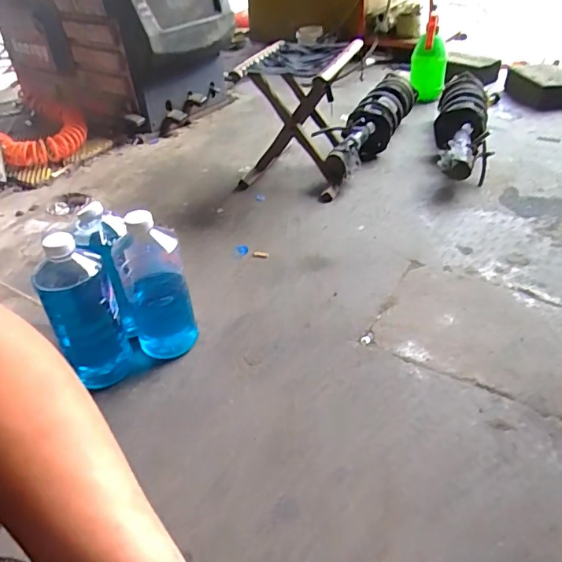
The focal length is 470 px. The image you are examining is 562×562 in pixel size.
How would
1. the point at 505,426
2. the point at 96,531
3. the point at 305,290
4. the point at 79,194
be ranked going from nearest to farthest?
1. the point at 96,531
2. the point at 505,426
3. the point at 305,290
4. the point at 79,194

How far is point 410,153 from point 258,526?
113.9 centimetres

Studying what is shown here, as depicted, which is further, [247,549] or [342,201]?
[342,201]

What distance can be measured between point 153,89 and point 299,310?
37.47 inches

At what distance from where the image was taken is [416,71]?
165.8cm

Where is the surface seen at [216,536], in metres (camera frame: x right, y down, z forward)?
(-0.079, 0.309, 0.572)

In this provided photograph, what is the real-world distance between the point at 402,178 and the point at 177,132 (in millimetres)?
739

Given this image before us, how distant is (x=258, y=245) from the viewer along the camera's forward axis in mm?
1083

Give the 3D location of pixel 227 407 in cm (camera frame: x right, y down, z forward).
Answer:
(-8.1, 19.0, 71.2)

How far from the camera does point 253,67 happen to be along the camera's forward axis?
1.077 meters

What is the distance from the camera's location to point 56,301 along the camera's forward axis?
2.181 feet

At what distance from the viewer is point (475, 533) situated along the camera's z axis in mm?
564

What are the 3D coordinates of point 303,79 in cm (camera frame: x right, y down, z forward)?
(5.2, -46.7, 109.5)

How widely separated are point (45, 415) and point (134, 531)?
88mm

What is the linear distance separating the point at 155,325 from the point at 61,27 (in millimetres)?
1155

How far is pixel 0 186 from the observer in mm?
1315

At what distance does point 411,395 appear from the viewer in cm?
72.3

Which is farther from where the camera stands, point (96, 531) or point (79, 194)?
point (79, 194)

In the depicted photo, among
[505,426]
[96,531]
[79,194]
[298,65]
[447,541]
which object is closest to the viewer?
[96,531]

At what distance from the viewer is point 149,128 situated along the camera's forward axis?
4.862ft

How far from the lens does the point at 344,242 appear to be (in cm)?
104.2

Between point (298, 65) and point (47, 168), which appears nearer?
point (298, 65)

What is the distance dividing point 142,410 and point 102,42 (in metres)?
1.095
